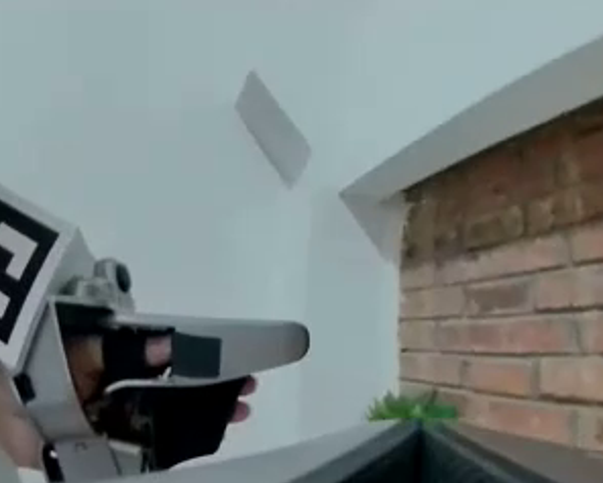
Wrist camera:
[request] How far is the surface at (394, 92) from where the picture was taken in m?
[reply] 0.483 m
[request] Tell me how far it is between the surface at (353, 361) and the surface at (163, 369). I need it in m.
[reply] 0.464 m
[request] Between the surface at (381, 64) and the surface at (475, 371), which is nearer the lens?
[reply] the surface at (475, 371)
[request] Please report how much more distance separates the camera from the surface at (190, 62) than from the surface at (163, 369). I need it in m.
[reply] 0.608 m
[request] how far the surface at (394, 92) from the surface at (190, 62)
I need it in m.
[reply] 0.539 m
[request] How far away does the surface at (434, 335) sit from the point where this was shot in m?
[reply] 0.485 m
